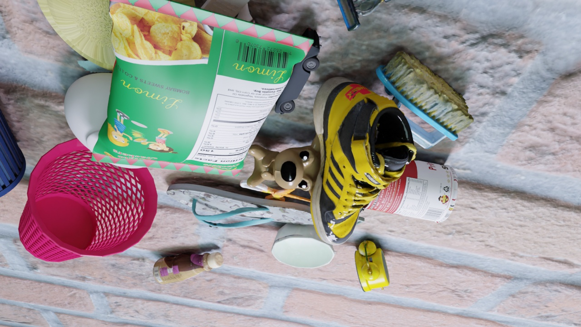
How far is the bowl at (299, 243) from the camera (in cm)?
78.7
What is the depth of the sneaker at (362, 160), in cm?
52.4
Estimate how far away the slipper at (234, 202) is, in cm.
72.8
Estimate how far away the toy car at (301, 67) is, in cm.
50.3
